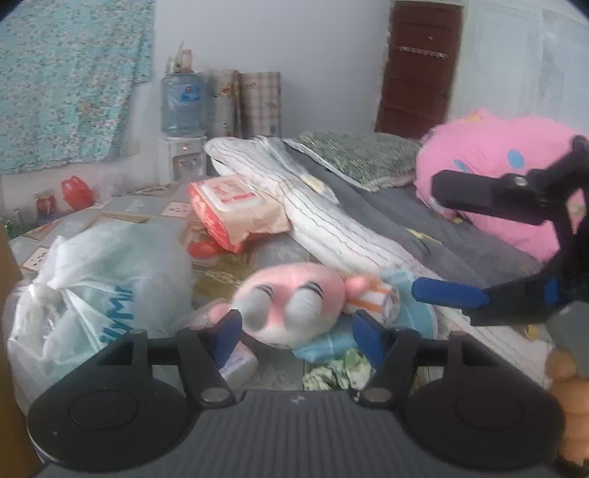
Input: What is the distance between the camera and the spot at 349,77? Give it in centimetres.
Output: 207.1
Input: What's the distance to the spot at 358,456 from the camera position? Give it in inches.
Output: 1.6
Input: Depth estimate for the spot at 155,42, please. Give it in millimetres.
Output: 1130
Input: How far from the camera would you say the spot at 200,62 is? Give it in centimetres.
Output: 134.5
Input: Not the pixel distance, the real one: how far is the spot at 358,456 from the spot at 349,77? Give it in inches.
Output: 103.8
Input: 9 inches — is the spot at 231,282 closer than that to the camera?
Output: No.
